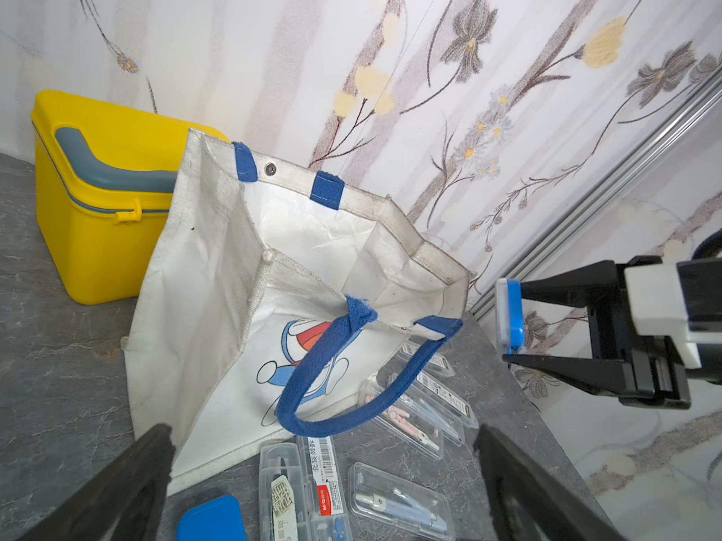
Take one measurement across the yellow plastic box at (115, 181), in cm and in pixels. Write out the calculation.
True span ~ 20.3 cm
Opposite edges: (87, 303), (133, 109)
Apparent span = sqrt((133 - 87)**2 + (303 - 109)**2) = 199 px
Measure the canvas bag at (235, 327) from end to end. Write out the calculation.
True span ~ 27.4 cm
Opposite edges: (138, 298), (411, 382)
Apparent span = sqrt((411 - 138)**2 + (382 - 298)**2) = 286 px
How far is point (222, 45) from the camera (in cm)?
41.8
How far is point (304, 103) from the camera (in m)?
0.49
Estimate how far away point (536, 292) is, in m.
0.26
